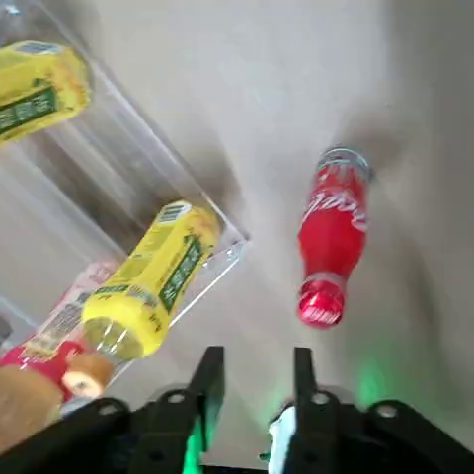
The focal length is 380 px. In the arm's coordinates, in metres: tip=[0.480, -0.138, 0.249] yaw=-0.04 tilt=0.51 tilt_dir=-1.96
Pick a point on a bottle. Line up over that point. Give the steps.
Bottle: pixel (332, 236)
Where the gripper would land: (326, 144)
Offset right in the image ≈ 0.019 m
Offset up in the image ≈ -0.004 m
Image right, in the arm's axes = (cos(yaw), sin(yaw)) = (cos(-0.04), sin(-0.04)) = (0.999, -0.040)
Image up, in the arm's axes = (-sin(yaw), cos(yaw)) = (0.040, 0.999)
Move = offset right × image right + offset up × image up = 0.019 × (0.999, -0.040) + (-0.004) × (0.040, 0.999) = (0.019, -0.005) m
New position = tip + move = (0.480, -0.138) + (0.019, -0.005) = (0.499, -0.143) m
Length of the move = √(0.019² + (-0.005)²) = 0.01965 m
Lined up already (within 0.02 m)? 0.01965 < 0.02, so yes
